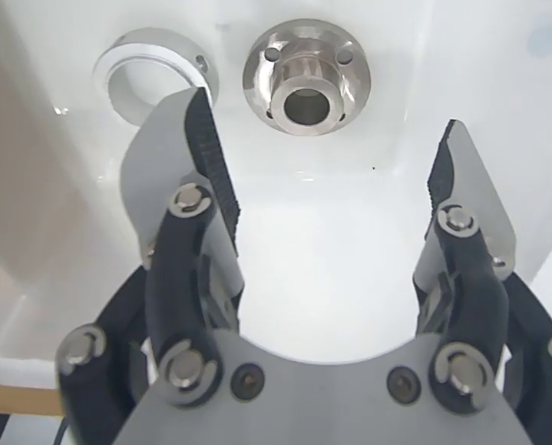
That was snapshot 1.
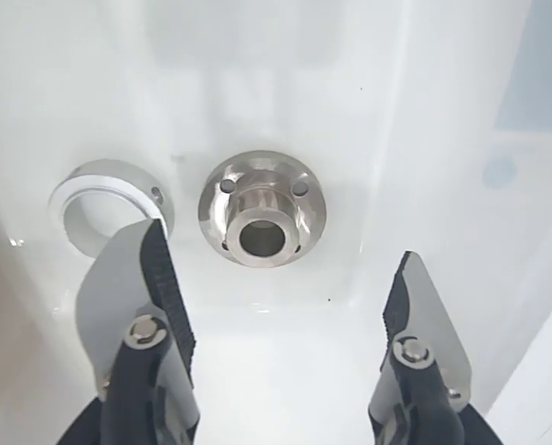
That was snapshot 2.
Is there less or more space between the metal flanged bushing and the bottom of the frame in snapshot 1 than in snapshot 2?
More.
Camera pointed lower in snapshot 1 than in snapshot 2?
Yes.
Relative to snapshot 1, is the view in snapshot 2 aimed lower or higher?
Higher.
